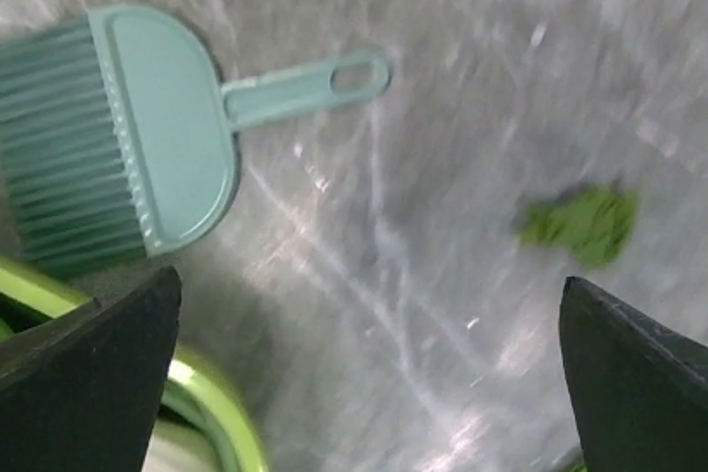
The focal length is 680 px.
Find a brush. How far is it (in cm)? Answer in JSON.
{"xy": [121, 149], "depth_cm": 32.5}
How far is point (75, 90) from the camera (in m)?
0.326
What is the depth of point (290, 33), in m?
0.327
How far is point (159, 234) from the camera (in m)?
0.331
